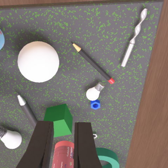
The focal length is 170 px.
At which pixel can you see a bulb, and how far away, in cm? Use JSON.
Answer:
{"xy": [95, 92], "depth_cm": 32.3}

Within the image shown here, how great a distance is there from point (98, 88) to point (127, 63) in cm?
7.0

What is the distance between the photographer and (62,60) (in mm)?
306

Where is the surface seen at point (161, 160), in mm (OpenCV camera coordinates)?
(831, 815, 1837)

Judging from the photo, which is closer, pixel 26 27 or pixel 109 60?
pixel 26 27

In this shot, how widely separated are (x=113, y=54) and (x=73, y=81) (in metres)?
0.095

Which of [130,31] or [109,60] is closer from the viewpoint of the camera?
[130,31]

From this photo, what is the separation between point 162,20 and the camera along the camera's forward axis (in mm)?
1006

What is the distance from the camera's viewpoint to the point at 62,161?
39.5 cm

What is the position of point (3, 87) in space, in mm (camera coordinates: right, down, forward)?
(-170, 8, 341)

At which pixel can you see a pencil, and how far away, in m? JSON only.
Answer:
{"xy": [94, 63], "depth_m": 0.301}

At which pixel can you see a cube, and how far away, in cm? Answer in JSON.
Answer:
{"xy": [59, 119], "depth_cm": 33.0}

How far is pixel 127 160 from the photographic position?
1844 millimetres

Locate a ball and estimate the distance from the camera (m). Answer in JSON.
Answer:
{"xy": [38, 61], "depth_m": 0.238}

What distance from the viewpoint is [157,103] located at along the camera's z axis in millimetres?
1372

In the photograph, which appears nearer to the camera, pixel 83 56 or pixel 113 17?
pixel 113 17

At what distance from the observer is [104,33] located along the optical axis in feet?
0.913

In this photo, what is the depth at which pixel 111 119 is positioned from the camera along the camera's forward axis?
39.6 centimetres

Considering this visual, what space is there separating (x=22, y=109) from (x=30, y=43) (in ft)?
0.536

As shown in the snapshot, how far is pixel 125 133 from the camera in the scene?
1.393 feet

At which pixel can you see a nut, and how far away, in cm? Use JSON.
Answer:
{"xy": [95, 106], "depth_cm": 36.5}

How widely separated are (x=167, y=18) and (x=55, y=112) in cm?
95.3
